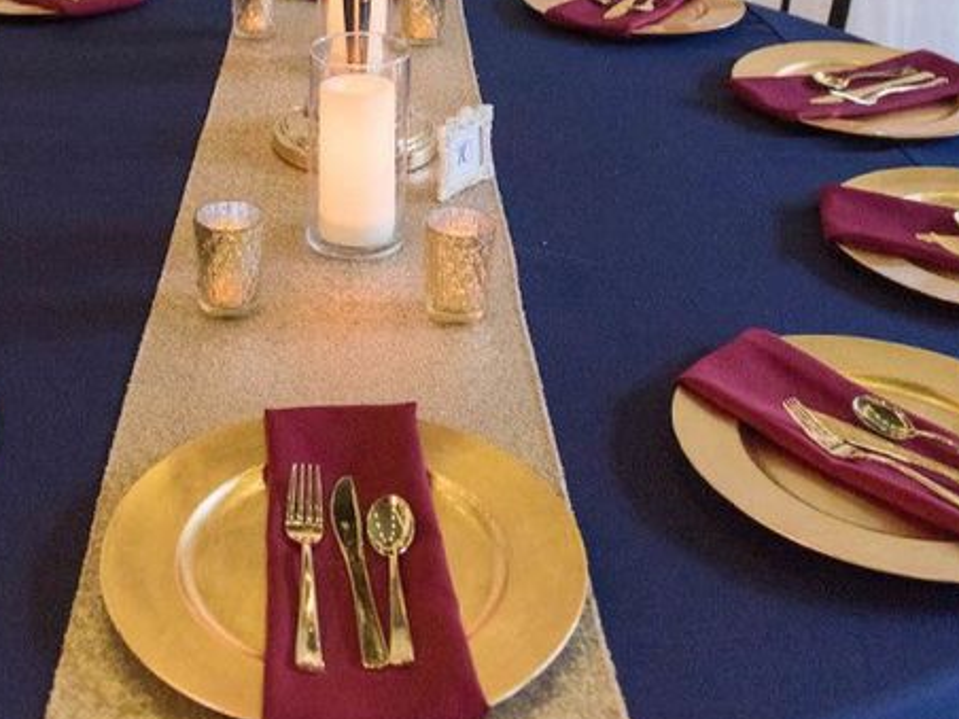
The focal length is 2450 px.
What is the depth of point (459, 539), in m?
1.76
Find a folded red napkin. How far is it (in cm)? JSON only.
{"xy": [832, 393], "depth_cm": 193.2}
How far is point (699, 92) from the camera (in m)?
2.67
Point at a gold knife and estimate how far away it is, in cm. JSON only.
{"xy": [928, 463], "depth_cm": 184.6}
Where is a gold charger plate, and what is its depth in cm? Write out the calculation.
Position in the image: (223, 560)
Endpoints: (100, 569), (584, 556)
Span in the image = √((584 - 100)² + (569 - 556)²) = 484 px
Physical span ≈ 34.2 cm
Depth = focal length · physical span / span in the image = 2450 · 34.2 / 484 = 173.1 cm
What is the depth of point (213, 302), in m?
2.09
